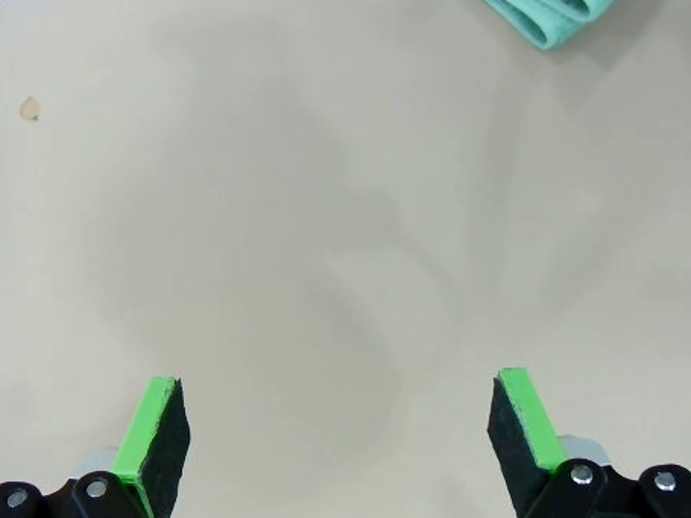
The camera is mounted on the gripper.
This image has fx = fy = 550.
Depth of the spot at pixel (343, 178) from the viewer? Answer in inches. Number only.
12.6
Let me know whether the spot at pixel (73, 442) is farther from the camera than 8.7in. True or false?
True.
Quick one: depth of the spot at pixel (682, 341)? Answer in inches. Number only.
12.2
